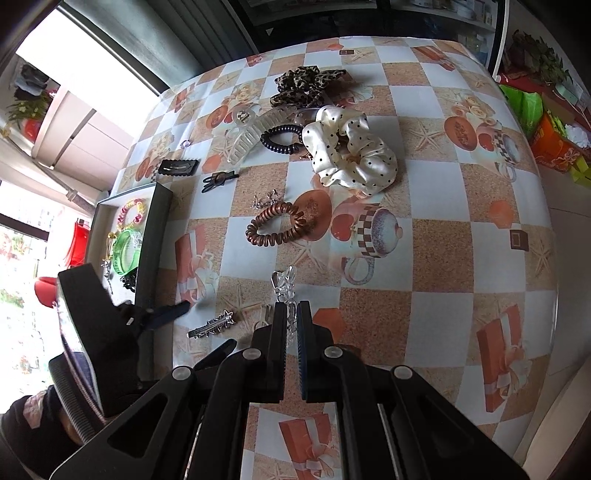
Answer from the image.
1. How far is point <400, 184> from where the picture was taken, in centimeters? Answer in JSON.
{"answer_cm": 19.5}
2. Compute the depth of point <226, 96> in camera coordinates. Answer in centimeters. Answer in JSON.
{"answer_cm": 31.9}
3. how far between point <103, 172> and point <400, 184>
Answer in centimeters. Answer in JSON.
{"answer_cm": 166.1}
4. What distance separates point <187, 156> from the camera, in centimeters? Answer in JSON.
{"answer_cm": 30.6}
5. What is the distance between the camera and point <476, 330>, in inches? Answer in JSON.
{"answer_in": 5.5}
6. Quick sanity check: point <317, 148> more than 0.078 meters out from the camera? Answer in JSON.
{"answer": true}
